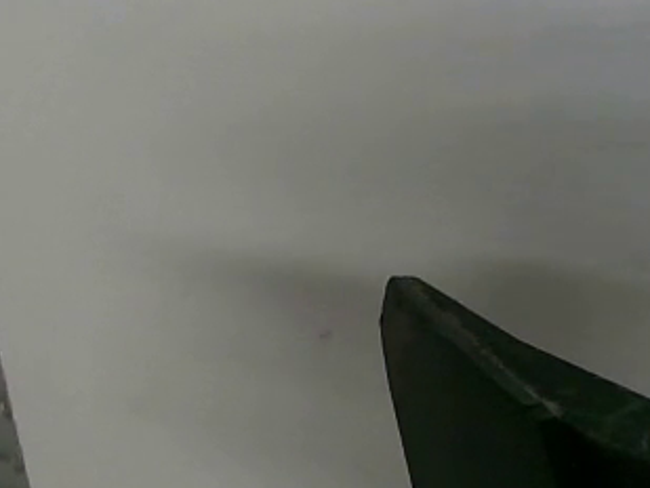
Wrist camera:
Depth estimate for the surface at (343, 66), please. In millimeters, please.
It's about 228 mm away.
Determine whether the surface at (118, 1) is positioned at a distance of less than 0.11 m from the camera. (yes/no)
no
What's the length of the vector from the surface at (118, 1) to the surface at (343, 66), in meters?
They're about 0.078 m apart.
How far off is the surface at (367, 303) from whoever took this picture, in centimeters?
It's roughly 25.1 cm from the lens.
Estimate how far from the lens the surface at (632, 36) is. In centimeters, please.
It's 19.7 cm away.
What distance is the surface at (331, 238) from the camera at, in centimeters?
Estimated at 24.9 cm.
